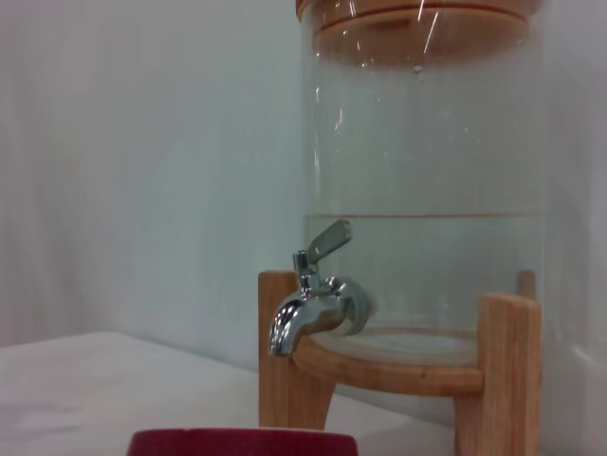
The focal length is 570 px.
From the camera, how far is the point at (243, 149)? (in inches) That's 26.3 in.
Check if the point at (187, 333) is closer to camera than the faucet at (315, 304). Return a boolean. false
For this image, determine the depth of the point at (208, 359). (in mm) 744 mm from the camera.
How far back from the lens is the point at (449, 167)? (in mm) Roughly 320 mm from the viewpoint.
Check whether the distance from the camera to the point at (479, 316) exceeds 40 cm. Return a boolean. false
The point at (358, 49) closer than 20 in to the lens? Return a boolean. true
